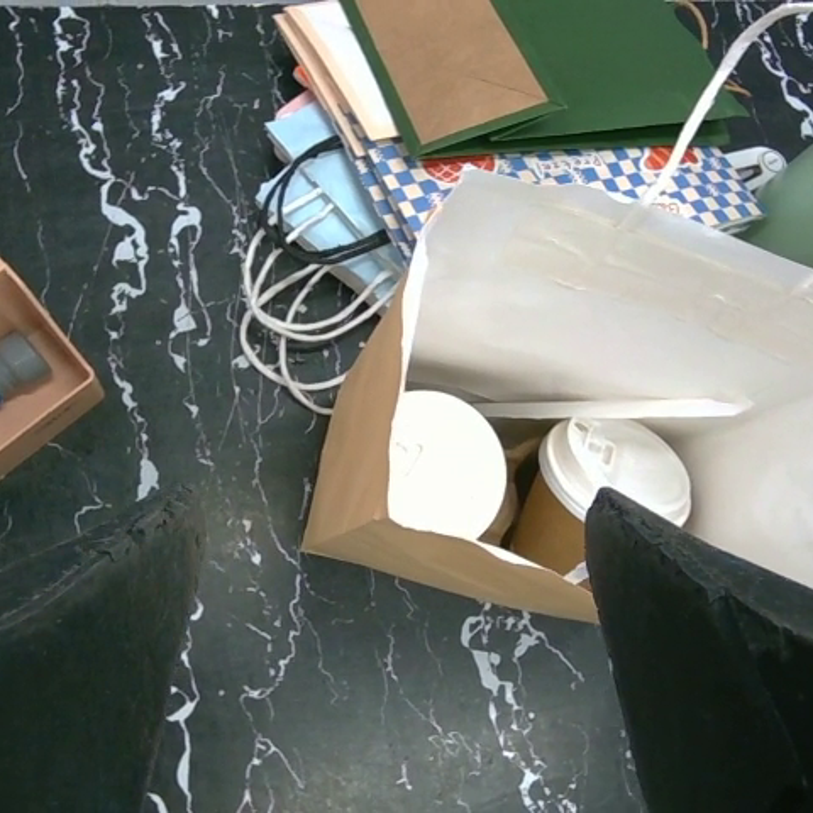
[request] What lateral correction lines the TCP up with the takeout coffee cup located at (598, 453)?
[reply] For the takeout coffee cup located at (598, 453): 113 mm right.
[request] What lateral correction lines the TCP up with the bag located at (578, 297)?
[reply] For the bag: 79 mm right.
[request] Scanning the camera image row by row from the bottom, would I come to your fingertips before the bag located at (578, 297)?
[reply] Yes.
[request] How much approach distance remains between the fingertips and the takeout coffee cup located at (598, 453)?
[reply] Looks like 166 mm.
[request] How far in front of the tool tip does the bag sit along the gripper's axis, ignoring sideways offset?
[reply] Approximately 162 mm.
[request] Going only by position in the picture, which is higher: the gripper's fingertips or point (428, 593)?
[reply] The gripper's fingertips are higher in the picture.
